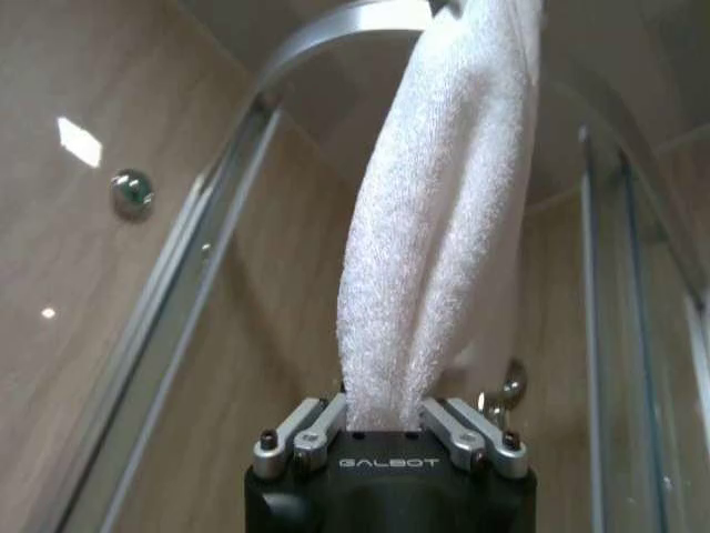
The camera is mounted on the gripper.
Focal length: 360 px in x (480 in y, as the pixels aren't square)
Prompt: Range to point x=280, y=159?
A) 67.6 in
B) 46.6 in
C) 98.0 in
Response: B

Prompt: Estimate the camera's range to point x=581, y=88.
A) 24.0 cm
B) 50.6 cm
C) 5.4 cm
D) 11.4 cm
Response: B

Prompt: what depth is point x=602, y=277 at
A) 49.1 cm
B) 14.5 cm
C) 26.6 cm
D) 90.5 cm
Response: A

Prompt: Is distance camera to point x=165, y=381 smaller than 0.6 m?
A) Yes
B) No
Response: A

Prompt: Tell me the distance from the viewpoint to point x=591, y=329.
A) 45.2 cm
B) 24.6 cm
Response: A

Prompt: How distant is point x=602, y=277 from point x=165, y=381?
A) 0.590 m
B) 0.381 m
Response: A

